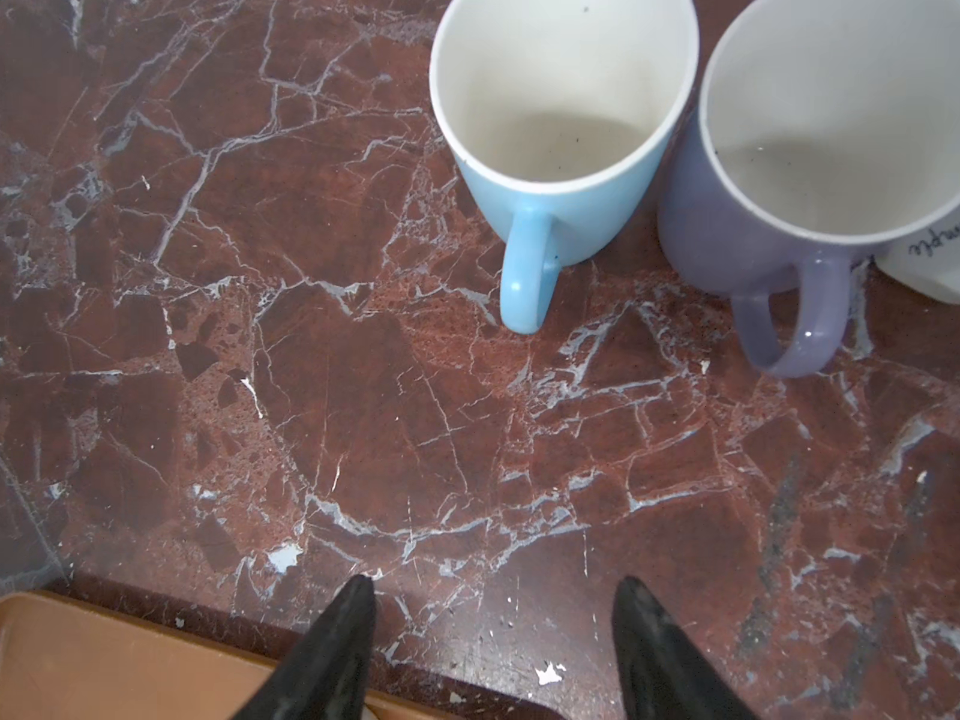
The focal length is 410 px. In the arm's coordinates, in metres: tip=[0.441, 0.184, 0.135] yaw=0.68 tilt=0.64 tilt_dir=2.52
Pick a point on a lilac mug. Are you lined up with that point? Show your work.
Lilac mug: at (848, 131)
Spot straight below the gripper: (528, 501)
Gap right in the image ≈ 0.142 m
Gap up in the image ≈ 0.152 m
Image right, in the arm's axes = (cos(yaw), sin(yaw)) = (cos(0.68), sin(0.68)) = (0.778, 0.629)
Image up, in the arm's axes = (-sin(yaw), cos(yaw)) = (-0.629, 0.778)
Move = gap right × image right + gap up × image up = 0.142 × (0.778, 0.629) + 0.152 × (-0.629, 0.778) = (0.015, 0.208) m
Target = tip + move = (0.441, 0.184) + (0.015, 0.208) = (0.456, 0.392) m
Length of the move = √(0.015² + 0.208²) = 0.209 m
Lined up (within 0.02 m)? 0.209 ≥ 0.02, so no
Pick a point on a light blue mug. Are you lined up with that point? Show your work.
Light blue mug: at (560, 81)
Spot straight below the gripper: (528, 501)
Gap right in the image ≈ 0.023 m
Gap up in the image ≈ 0.176 m
Image right, in the arm's axes = (cos(yaw), sin(yaw)) = (cos(0.68), sin(0.68)) = (0.778, 0.629)
Image up, in the arm's axes = (-sin(yaw), cos(yaw)) = (-0.629, 0.778)
Move = gap right × image right + gap up × image up = 0.023 × (0.778, 0.629) + 0.176 × (-0.629, 0.778) = (-0.093, 0.151) m
Target = tip + move = (0.441, 0.184) + (-0.093, 0.151) = (0.348, 0.335) m
Length of the move = √((-0.093)² + 0.151²) = 0.177 m
Lined up (within 0.02 m)? 0.177 ≥ 0.02, so no
